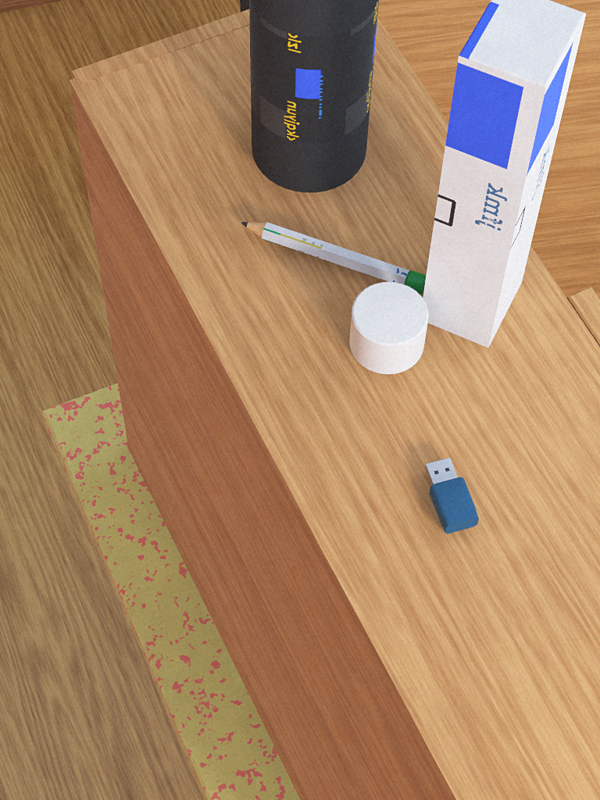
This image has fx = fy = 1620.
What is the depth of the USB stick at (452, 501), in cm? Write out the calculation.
Physical size ≈ 3.5 cm
Edge pixels: (437, 461), (463, 529)
Apparent size = √((463 − 437)² + (529 − 461)²) = 73 px
Depth = focal length × physical size / apparent size = 1620 × 3.5 / 73 = 77.7 cm
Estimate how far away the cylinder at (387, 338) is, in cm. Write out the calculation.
Physical size ≈ 4.4 cm
Edge pixels: (385, 373), (392, 282)
Apparent size = √((392 − 385)² + (373 − 282)²) = 91 px
Depth = focal length × physical size / apparent size = 1620 × 4.4 / 91 = 78.3 cm
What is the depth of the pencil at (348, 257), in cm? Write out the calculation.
Physical size ≈ 9.8 cm
Edge pixels: (242, 221), (424, 284)
Apparent size = √((424 − 242)² + (284 − 221)²) = 193 px
Depth = focal length × physical size / apparent size = 1620 × 9.8 / 193 = 82.3 cm
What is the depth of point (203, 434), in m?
0.90
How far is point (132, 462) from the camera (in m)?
1.22
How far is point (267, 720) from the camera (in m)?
1.09
